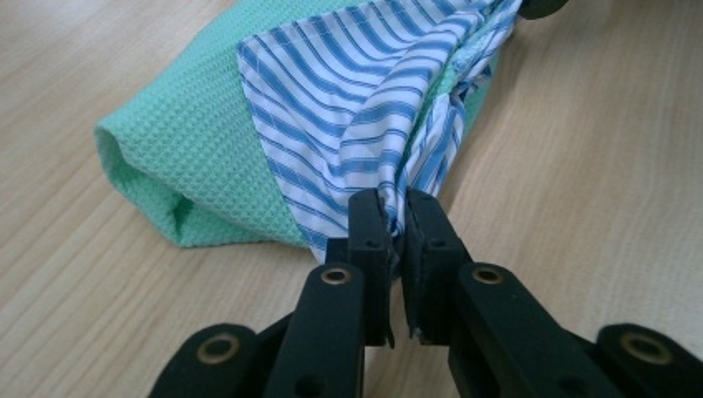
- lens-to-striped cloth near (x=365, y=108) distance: 12cm
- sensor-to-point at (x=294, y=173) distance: 11cm
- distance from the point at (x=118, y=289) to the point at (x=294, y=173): 8cm
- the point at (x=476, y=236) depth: 12cm
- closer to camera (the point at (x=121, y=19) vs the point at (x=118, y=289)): the point at (x=118, y=289)
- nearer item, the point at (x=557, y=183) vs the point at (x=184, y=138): the point at (x=184, y=138)
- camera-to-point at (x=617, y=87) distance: 15cm
